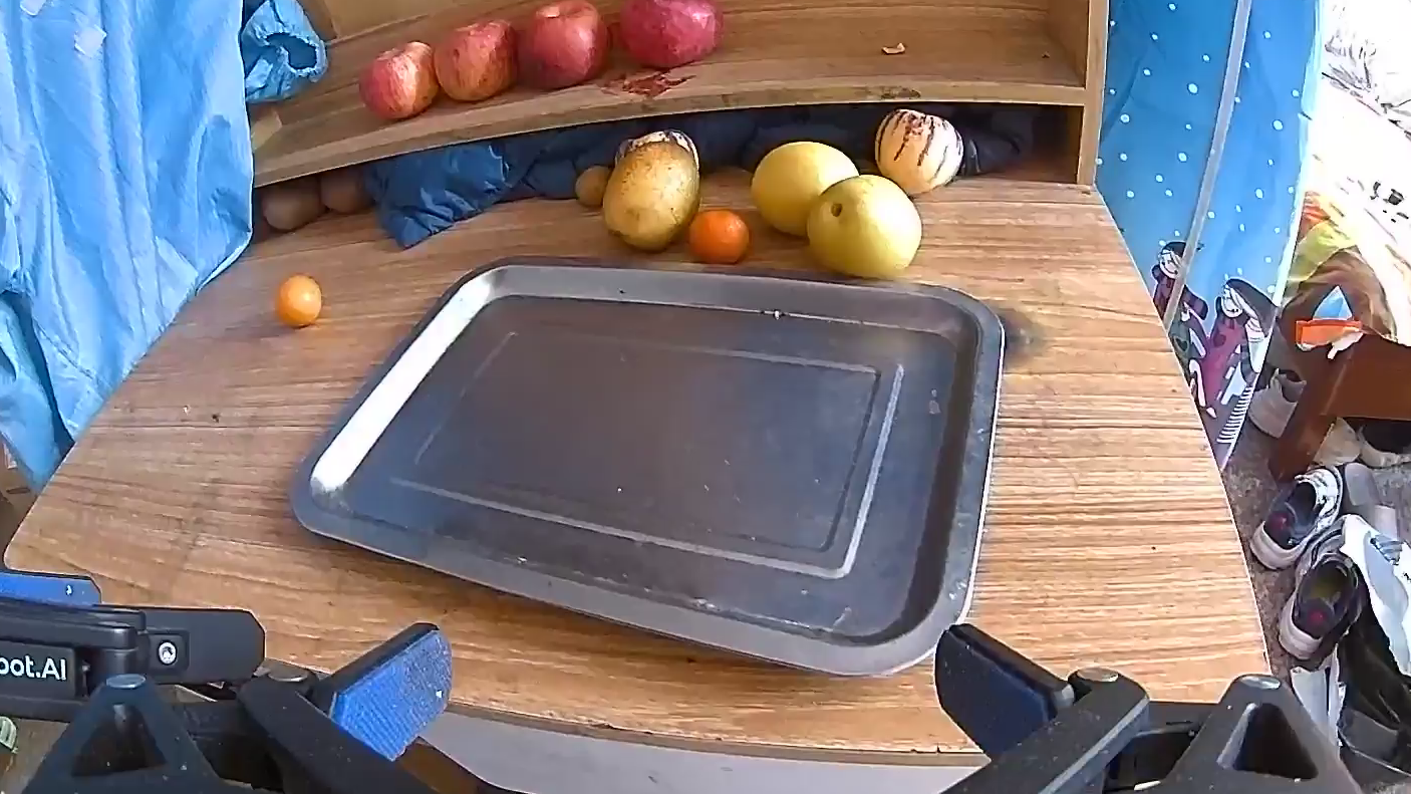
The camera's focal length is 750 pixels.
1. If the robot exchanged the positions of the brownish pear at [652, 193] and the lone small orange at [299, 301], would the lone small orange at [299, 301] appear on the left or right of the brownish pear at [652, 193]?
right
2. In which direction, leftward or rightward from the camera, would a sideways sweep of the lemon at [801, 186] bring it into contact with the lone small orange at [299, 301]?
leftward
